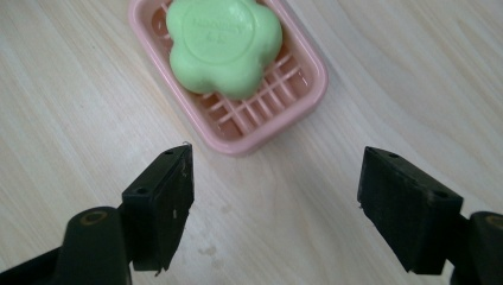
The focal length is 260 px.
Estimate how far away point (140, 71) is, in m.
0.19
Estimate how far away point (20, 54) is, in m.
0.20
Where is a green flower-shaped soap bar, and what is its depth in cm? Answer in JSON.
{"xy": [224, 31], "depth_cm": 13.3}
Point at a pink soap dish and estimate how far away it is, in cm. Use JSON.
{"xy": [236, 125], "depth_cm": 16.8}
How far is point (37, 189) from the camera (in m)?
0.19
